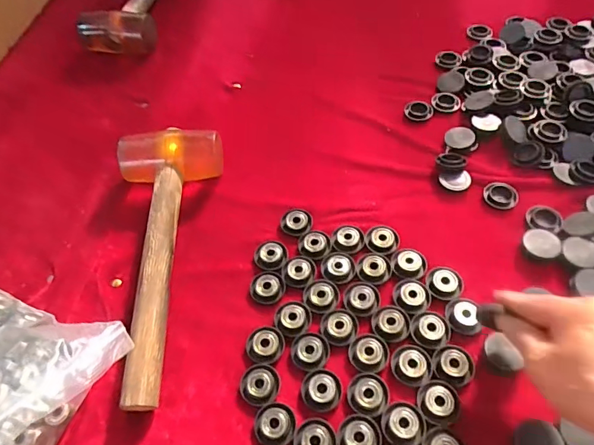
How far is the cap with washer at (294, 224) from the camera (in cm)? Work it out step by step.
Edges: (280, 223), (312, 223)
True span ≈ 3.3 cm
Span in the image = 312 - 280 = 32 px
Focal length ≈ 440 px
Distance from the camera = focal length × true span / span in the image = 440 × 3.3 / 32 = 45.4 cm
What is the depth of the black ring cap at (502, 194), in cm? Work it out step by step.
Edges: (482, 196), (518, 196)
True span ≈ 3.8 cm
Span in the image = 518 - 482 = 36 px
Distance from the camera = focal length × true span / span in the image = 440 × 3.8 / 36 = 46.4 cm
